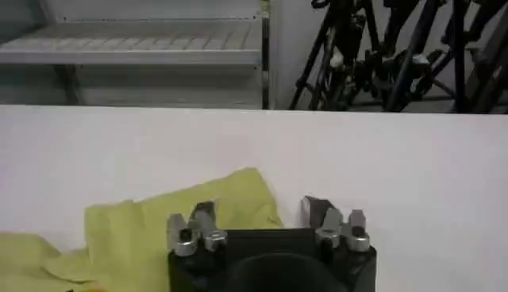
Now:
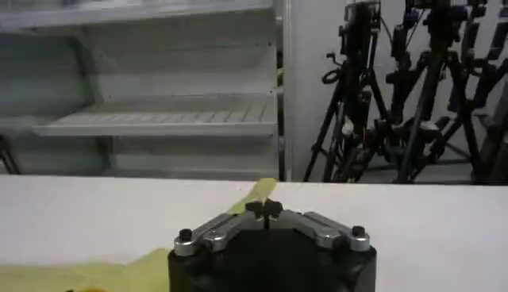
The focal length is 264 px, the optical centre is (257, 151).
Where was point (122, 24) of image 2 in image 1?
out of view
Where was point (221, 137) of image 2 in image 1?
[200, 69]
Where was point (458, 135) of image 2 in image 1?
[447, 70]
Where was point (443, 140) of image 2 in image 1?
[431, 75]
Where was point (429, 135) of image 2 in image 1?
[418, 69]
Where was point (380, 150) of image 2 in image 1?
[366, 86]
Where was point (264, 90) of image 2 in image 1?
[247, 14]
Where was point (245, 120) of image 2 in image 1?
[226, 47]
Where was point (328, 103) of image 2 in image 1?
[317, 30]
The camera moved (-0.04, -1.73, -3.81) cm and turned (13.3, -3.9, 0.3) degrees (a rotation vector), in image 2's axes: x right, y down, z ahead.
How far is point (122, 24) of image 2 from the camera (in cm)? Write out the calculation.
In image 1: out of view, so can't triangulate
Estimated depth: about 112.9 cm
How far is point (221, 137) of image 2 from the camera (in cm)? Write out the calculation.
In image 1: (200, 69)
Lens distortion: small
With the camera's turn undone = (200, 69) rotated by (-13.3, 3.9, -0.3) degrees = (220, 134)
Shift in y = 134 - 137 = -3 px, too small to triangulate
Estimated depth: about 124.1 cm
